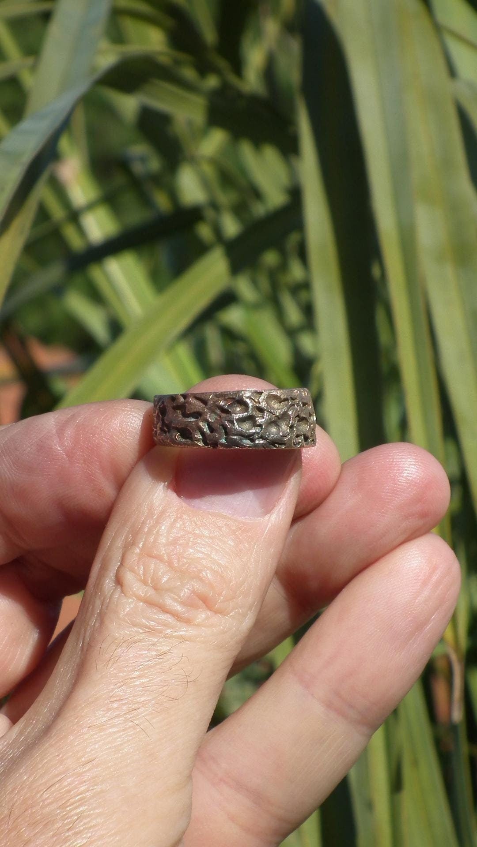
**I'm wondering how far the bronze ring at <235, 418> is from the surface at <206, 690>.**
3.6 cm.

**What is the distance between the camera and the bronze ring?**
14.5 cm.

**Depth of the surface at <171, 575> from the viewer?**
15.0 cm.

